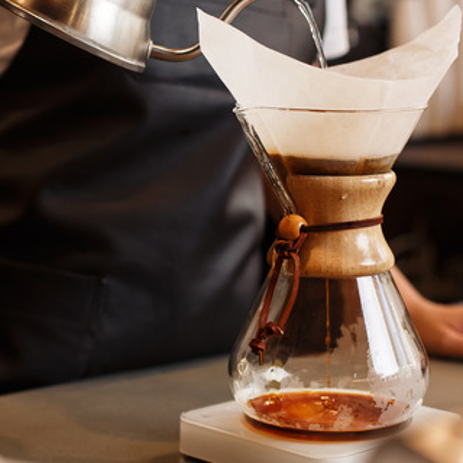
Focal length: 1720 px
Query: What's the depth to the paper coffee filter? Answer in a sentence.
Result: In camera coordinates, the paper coffee filter has a depth of 3.6 ft.
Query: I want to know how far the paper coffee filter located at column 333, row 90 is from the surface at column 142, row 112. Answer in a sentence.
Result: The distance from the paper coffee filter located at column 333, row 90 to the surface at column 142, row 112 is 1.4 ft.
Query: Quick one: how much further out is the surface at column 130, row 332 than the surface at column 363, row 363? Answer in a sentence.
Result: The front-to-back separation from the surface at column 363, row 363 back to the surface at column 130, row 332 is 1.2 ft.
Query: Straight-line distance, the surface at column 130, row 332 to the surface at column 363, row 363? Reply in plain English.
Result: Straight-line distance, the surface at column 130, row 332 to the surface at column 363, row 363: 1.3 ft.
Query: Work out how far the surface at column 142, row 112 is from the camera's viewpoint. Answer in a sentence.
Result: Seen from the camera, the surface at column 142, row 112 lies at a depth of 4.9 ft.
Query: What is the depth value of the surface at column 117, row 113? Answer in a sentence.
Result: The z-distance from the camera to the surface at column 117, row 113 is 4.9 ft.
